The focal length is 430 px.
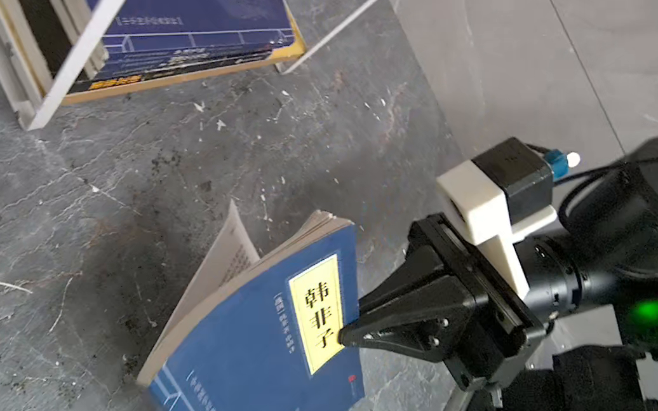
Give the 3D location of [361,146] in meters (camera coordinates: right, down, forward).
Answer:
(0.033, -0.068, 0.552)

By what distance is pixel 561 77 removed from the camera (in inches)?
30.06

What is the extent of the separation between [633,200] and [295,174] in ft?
0.826

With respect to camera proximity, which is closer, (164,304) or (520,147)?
(520,147)

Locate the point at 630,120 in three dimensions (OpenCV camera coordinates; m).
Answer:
(0.416, -0.113, 0.740)

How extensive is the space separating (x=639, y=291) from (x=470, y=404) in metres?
0.259

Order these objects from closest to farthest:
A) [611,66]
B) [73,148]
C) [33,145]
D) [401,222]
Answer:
[33,145]
[73,148]
[401,222]
[611,66]

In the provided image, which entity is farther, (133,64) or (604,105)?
(604,105)

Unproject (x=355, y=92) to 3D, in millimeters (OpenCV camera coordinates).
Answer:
(27, -138, 586)

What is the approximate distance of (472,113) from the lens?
2.736ft

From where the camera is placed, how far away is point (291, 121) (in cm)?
45.8

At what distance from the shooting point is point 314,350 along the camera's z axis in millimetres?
276

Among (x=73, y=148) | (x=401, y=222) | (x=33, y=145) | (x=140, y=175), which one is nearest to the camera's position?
(x=33, y=145)

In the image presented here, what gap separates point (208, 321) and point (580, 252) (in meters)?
0.249

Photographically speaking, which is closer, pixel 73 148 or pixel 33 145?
pixel 33 145

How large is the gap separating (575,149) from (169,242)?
0.695 metres

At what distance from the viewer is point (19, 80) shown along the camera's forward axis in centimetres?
22.0

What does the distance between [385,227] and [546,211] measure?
0.921 ft

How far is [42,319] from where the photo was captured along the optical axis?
0.699ft

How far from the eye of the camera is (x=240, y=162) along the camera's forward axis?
379mm

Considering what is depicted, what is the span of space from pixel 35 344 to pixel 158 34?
0.186m

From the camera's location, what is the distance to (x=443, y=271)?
0.303 meters

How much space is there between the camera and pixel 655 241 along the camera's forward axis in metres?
0.288
